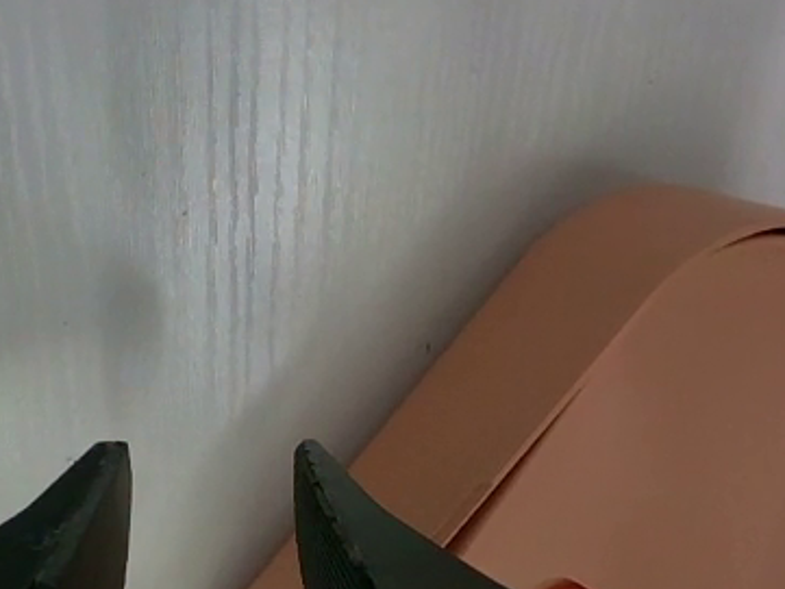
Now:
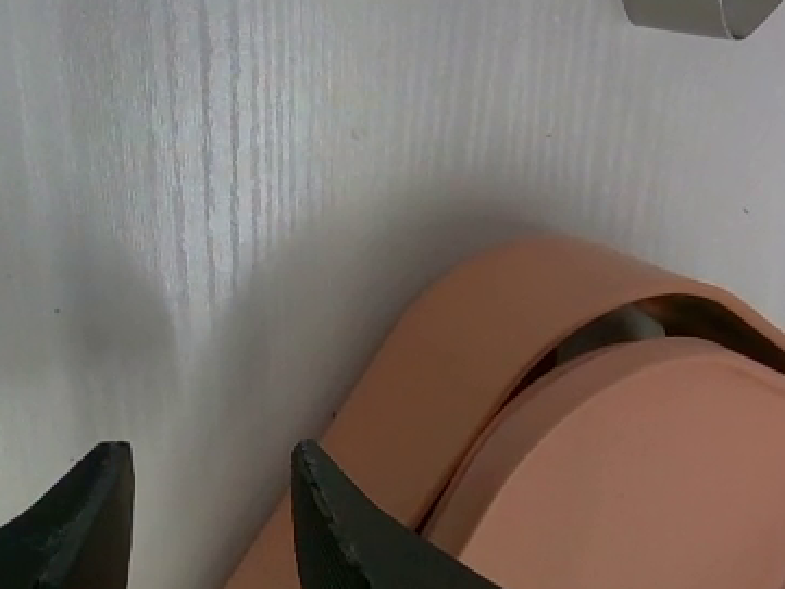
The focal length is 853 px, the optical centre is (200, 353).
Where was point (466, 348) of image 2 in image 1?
[574, 275]
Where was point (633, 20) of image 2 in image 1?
out of view
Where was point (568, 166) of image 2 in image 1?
[667, 118]
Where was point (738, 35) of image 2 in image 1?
out of view
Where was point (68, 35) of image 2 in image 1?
out of view
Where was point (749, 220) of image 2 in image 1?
out of view
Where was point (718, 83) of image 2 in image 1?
out of view
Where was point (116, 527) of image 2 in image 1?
on the gripper
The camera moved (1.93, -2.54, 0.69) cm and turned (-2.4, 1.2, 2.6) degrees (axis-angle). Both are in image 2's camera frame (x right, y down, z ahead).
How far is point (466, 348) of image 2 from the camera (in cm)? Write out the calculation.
In image 1: (574, 275)
Lens distortion: small
Without the rotation = (574, 275) rotated by (2.4, -1.2, -2.6) degrees = (550, 223)
Disparity in y = 223 - 348 = -125 px
Pixels from centre = 223 - 353 = -130 px
Depth = (focal length * move down - pixels from centre * move ahead) / disparity = (853 * (-2.54) - (-130) * 0.69) / (-125) = (-2166.62 - (-89.7)) / (-125) = -2076.92 / (-125) = 16.6 cm
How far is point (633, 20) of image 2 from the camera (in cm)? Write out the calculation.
In image 1: out of view, so can't triangulate
Depth by eye ~ 17.5 cm
